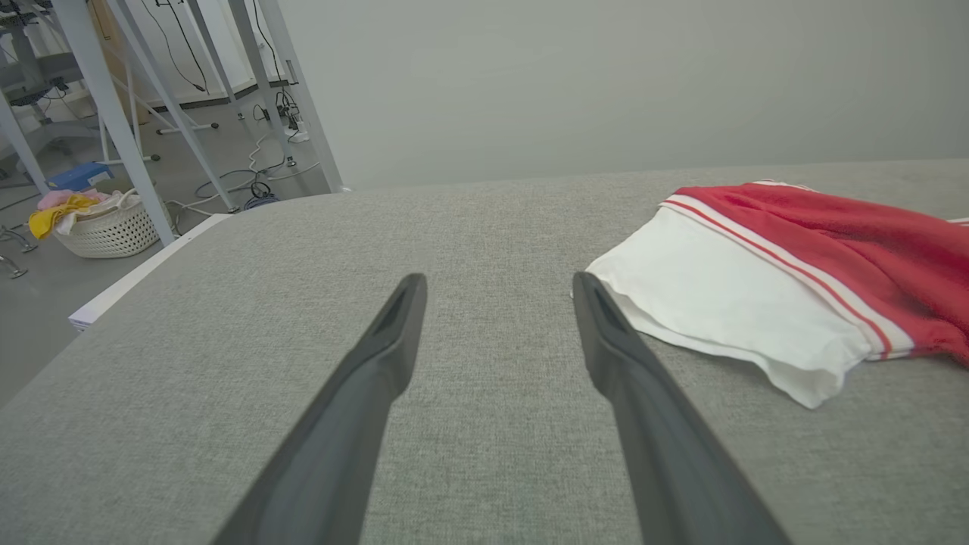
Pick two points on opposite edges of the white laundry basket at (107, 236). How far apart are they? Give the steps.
Real size: about 15.6 cm
Edge pixels: (92, 206), (119, 258)
Size in the image = sqrt((119 - 92)^2 + (258 - 206)^2) = 59 px
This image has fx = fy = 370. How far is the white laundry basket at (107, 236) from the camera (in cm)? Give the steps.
Depth = focal length * real size / size in the image = 370 * 15.6 / 59 = 97.8 cm
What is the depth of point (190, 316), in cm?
25.2
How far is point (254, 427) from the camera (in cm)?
17.6
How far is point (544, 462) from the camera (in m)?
0.148
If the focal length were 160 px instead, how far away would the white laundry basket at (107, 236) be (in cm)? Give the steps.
Depth = focal length * real size / size in the image = 160 * 15.6 / 59 = 42.3 cm
